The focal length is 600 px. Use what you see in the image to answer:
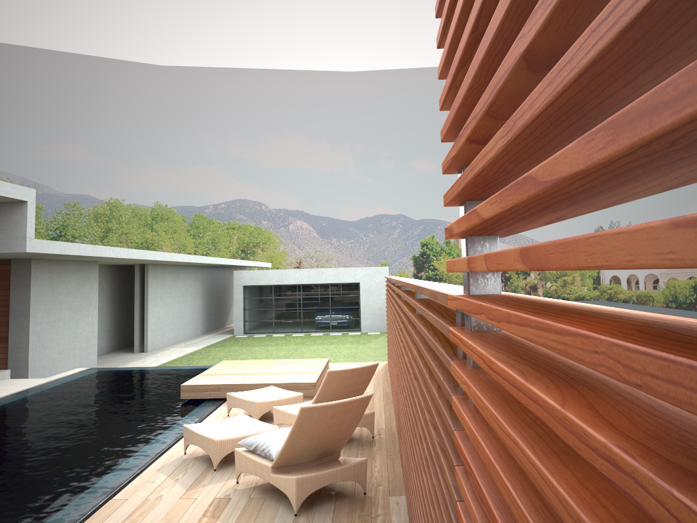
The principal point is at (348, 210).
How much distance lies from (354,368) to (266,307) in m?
20.4

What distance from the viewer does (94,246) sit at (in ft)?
44.1

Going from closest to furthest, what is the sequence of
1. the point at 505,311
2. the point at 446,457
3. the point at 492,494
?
the point at 505,311 < the point at 492,494 < the point at 446,457

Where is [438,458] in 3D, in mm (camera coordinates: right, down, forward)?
(291, 798, 1939)

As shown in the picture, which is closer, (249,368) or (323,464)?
(323,464)

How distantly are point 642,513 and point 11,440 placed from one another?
7993 mm

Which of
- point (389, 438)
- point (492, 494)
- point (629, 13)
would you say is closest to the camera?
point (629, 13)

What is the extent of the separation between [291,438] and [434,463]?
2.79 metres

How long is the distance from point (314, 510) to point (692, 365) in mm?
4825

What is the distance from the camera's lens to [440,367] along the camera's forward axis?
1.99 meters

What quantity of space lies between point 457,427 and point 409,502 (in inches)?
120

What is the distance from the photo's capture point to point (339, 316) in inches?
1029

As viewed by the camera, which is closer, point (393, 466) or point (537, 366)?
point (537, 366)

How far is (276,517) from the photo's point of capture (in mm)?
4498

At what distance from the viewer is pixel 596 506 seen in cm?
58

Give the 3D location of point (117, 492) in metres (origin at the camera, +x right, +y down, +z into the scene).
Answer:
(-2.00, 2.43, 5.21)

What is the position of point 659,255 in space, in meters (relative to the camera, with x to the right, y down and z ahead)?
(0.20, 0.03, 0.39)

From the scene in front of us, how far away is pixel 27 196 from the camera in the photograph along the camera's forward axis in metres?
10.9

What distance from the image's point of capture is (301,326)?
26134 mm

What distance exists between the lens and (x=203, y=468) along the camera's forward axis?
570 centimetres

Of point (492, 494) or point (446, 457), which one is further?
point (446, 457)

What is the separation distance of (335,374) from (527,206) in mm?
5709

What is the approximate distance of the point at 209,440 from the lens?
18.8ft
